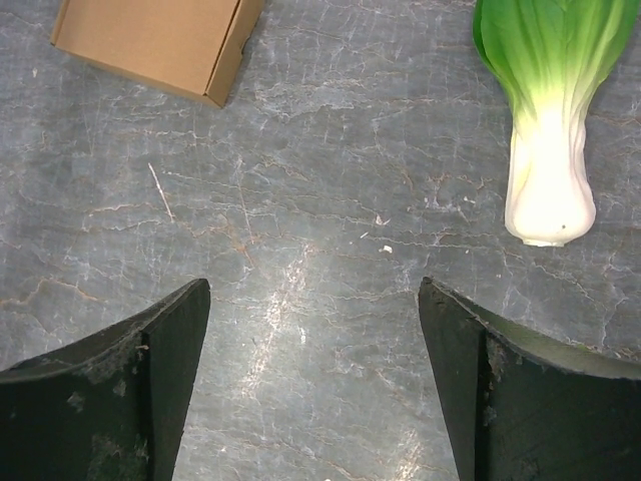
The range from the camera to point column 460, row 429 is 4.3 inches.
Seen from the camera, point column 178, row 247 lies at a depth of 15.0 inches.
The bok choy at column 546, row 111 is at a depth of 10.2 inches.
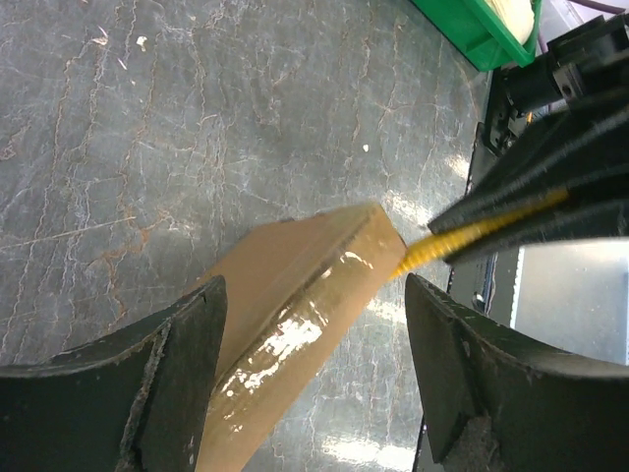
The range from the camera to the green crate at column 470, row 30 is 17.4 inches.
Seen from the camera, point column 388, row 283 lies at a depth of 14.4 inches.
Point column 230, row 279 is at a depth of 8.7 inches.
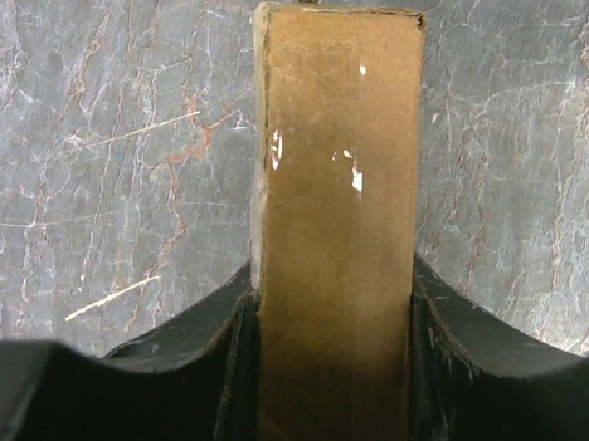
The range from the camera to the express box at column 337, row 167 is 3.7 inches.
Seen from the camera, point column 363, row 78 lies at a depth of 3.7 inches.
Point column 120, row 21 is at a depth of 10.4 inches.
